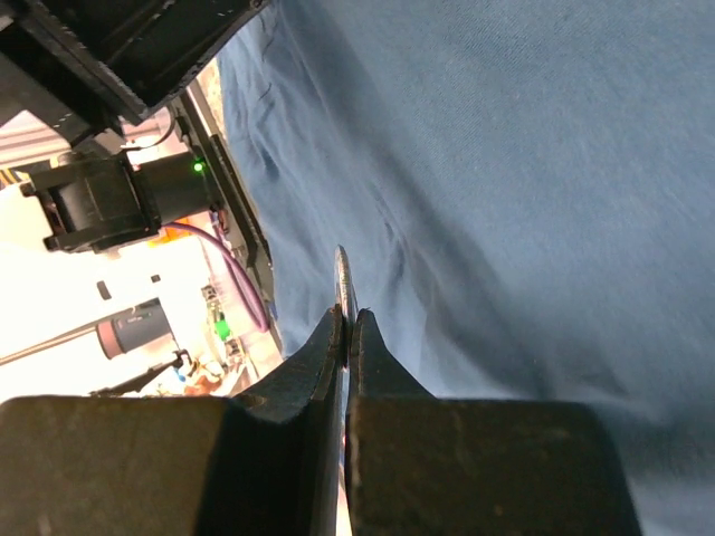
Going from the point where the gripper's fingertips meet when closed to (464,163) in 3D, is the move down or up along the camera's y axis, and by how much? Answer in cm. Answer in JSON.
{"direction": "up", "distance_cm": 4.8}

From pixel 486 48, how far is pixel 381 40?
0.149 ft

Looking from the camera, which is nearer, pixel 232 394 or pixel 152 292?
pixel 152 292

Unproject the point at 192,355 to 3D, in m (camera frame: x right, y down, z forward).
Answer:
(-0.400, 0.208, 1.011)

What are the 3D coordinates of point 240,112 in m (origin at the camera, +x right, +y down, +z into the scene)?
(-0.080, -0.098, 0.280)

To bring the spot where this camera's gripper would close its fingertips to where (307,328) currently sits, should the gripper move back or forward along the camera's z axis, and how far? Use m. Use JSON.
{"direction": "forward", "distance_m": 0.143}

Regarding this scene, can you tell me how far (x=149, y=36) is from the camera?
0.160 m

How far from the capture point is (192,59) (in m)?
0.172

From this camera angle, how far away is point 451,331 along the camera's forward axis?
16.1cm

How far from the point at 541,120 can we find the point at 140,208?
389 millimetres

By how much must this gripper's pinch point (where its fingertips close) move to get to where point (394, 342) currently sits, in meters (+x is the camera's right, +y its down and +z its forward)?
(0.019, 0.017, 0.057)

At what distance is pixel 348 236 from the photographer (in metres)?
0.213

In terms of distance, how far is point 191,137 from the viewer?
45.2 centimetres

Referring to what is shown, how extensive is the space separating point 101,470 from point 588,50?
0.327ft

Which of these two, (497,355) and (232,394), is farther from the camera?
(232,394)

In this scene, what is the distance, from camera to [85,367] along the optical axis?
7.569ft

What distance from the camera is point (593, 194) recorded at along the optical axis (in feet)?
0.310

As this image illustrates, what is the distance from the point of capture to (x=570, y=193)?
3.91 inches

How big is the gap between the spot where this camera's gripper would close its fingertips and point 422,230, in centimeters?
4.0

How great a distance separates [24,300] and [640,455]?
2.892 metres

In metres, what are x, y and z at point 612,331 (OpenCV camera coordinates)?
(0.058, 0.015, 0.102)

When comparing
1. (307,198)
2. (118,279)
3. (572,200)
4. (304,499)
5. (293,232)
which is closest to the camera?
(304,499)

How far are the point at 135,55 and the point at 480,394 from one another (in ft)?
0.584

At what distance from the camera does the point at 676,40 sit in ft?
0.236

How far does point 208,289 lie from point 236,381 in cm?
29.8

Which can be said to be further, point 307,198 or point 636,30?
point 307,198

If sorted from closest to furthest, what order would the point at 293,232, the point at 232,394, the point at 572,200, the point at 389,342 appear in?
the point at 572,200
the point at 389,342
the point at 293,232
the point at 232,394
